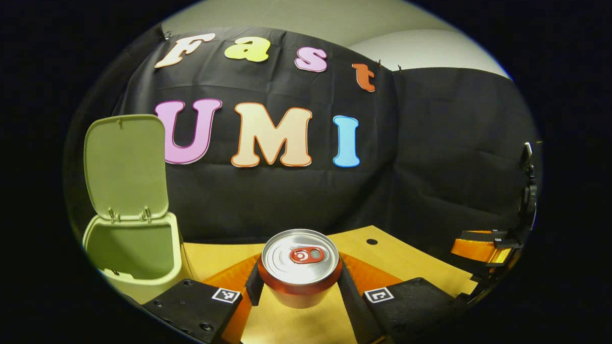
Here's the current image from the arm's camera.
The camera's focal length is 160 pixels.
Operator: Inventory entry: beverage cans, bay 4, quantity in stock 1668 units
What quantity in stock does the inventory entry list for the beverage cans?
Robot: The entry lists 1668 units in stock.
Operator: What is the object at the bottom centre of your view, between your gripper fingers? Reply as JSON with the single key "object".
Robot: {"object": "drink can"}
Operator: hey which is further back, the point at x=283, y=281 or the point at x=347, y=108
Robot: point at x=347, y=108
Operator: What's the distance to the point at x=383, y=161 from the camera position in mm? No need to be exact.
Robot: 789
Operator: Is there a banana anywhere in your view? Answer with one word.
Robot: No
Operator: Does the camera see the pale wooden worktop located at x=409, y=258 from a shorter distance than the point at x=269, y=57? (Y/N)
Robot: Y
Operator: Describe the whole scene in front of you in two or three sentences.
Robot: Through a round fisheye view, a red and silver can sits between the gripper's dark fingers above a tan work surface. A green bin with its lid raised stands on the left. Behind them hangs a black cloth with colourful letters reading "Fast UMI".
